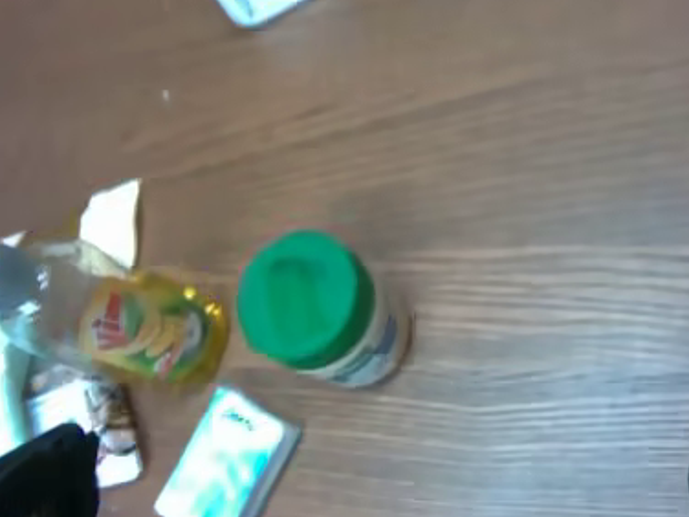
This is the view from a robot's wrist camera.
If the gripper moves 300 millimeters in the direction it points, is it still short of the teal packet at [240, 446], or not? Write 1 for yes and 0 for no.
0
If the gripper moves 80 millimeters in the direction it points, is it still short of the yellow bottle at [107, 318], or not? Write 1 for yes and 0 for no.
1
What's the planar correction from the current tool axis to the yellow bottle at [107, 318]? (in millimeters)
Move 155 millimeters to the left and 90 millimeters down.
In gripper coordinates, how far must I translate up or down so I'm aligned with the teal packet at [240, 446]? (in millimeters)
For the arm to point straight at the teal packet at [240, 446], its up/down shift in the tool frame is 169 millimeters down.
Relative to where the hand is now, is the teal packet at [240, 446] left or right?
Left, no doubt.
